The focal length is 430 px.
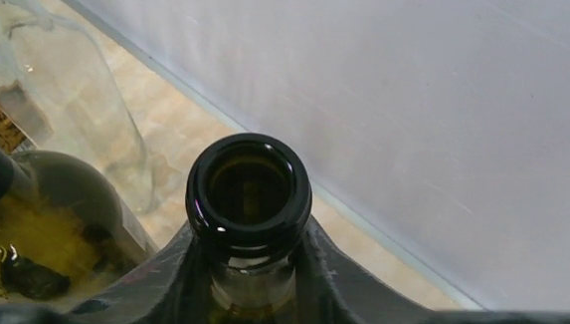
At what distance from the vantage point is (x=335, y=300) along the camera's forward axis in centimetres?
7.7

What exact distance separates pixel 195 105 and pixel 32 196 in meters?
0.29

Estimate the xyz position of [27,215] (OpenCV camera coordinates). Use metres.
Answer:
(-0.101, 0.021, 0.164)

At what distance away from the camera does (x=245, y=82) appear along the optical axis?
39.6 cm

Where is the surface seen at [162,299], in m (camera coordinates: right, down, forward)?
(-0.022, 0.025, 0.077)

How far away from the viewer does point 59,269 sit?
17.8 cm

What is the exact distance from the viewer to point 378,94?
29.4cm

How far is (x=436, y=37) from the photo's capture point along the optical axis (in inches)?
9.09

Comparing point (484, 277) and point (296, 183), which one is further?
point (484, 277)

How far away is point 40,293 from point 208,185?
12.4 centimetres

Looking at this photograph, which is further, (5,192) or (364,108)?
(364,108)

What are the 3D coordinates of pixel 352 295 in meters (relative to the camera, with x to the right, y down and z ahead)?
(0.012, 0.025, 0.081)

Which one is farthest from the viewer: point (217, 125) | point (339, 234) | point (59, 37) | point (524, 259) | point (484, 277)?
point (217, 125)

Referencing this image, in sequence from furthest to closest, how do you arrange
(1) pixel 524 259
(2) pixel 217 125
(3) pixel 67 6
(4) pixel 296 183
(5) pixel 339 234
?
(3) pixel 67 6
(2) pixel 217 125
(5) pixel 339 234
(1) pixel 524 259
(4) pixel 296 183

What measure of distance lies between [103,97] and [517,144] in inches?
9.77

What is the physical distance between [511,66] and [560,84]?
2.2cm

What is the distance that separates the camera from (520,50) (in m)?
0.20

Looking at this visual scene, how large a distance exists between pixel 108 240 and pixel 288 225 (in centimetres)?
12.9

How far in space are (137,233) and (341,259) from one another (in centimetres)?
16.2

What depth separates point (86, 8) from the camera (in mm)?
508

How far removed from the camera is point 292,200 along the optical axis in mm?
101

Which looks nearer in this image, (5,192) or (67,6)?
(5,192)

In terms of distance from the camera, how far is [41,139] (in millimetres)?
264
